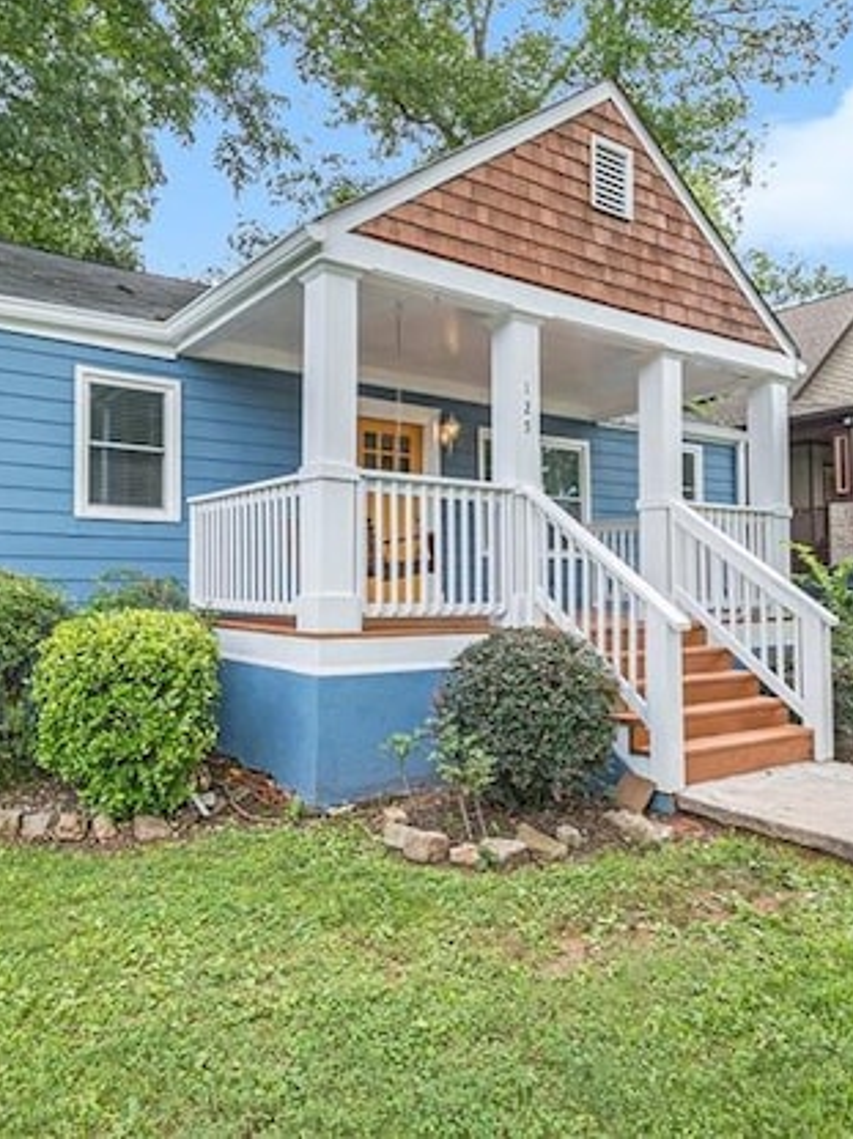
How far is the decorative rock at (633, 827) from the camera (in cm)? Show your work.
Opposite edges: (602, 817), (672, 837)
Real size ≈ 39.0 cm
Size in the image = √((672 − 602)² + (837 − 817)²) = 73 px
Focal length ≈ 790 px
Depth = focal length × real size ÷ size in the image = 790 × 39.0 ÷ 73 = 422.1 cm
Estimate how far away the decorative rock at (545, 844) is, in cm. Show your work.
Opposite edges: (515, 831), (566, 857)
Real size ≈ 29.5 cm
Size in the image = √((566 − 515)² + (857 − 831)²) = 57 px
Depth = focal length × real size ÷ size in the image = 790 × 29.5 ÷ 57 = 408.9 cm
